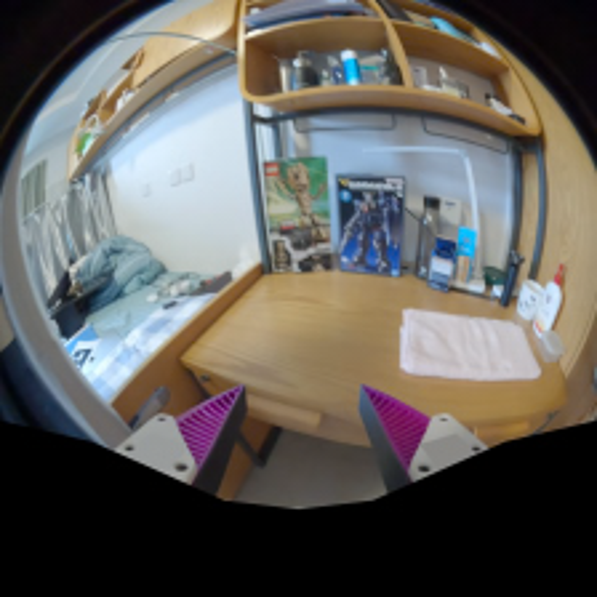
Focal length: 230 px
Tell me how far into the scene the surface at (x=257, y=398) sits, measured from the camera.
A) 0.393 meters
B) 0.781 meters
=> A)
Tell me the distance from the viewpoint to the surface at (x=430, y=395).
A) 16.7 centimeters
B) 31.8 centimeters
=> B)
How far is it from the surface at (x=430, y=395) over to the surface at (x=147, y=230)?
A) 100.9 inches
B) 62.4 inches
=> B)
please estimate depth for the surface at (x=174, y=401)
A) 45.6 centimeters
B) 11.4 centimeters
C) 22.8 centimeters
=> A)
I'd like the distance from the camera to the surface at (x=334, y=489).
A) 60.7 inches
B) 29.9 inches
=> B)
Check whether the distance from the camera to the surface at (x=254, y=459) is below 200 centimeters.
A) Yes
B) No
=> A)
